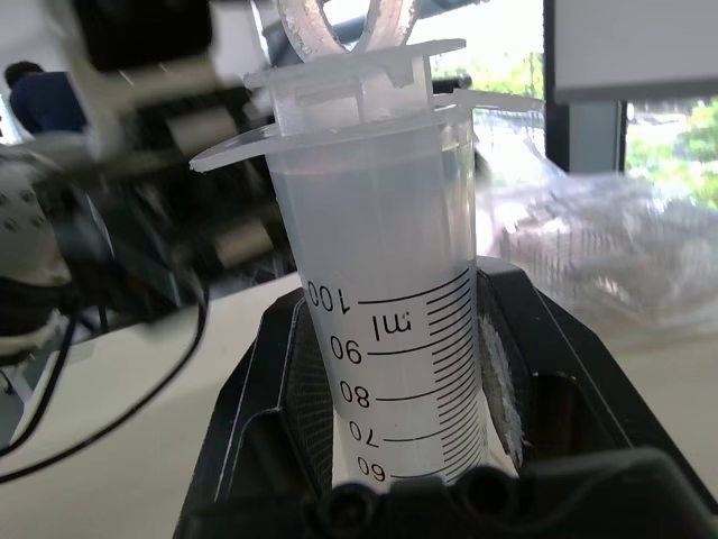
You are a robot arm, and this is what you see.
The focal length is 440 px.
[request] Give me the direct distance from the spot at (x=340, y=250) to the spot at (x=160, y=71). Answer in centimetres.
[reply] 9.3
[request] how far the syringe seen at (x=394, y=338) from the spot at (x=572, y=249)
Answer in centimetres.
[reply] 40.8
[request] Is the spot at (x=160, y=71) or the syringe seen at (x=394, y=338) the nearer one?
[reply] syringe seen at (x=394, y=338)
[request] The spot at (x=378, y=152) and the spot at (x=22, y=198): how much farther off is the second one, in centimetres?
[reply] 12.1
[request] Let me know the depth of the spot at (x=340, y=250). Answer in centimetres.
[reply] 7.4
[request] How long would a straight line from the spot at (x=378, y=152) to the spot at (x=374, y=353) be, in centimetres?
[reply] 3.4
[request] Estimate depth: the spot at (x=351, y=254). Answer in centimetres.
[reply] 7.3
